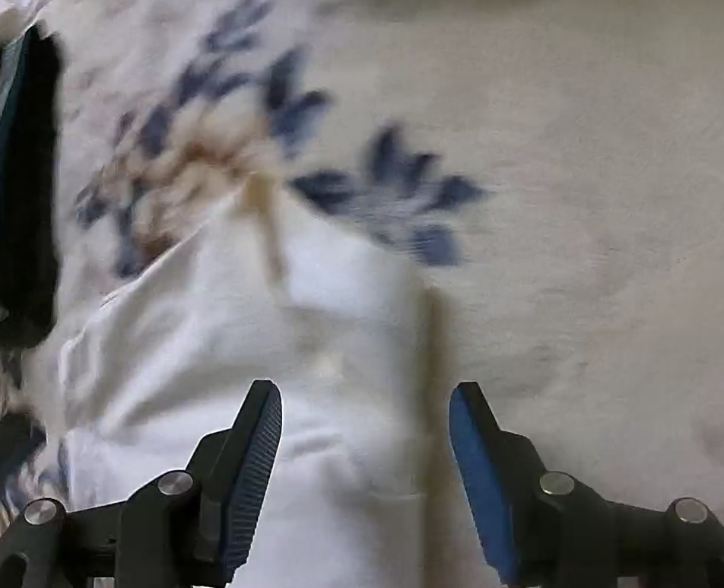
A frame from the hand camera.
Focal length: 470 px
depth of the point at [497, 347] 13.4cm.
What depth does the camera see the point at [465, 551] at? 13.3cm.
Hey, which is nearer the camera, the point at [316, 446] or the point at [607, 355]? The point at [607, 355].
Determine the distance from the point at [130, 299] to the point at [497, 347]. 15.9cm.
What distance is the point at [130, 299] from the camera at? 19.5cm.
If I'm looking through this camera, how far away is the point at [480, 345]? 13.7cm.
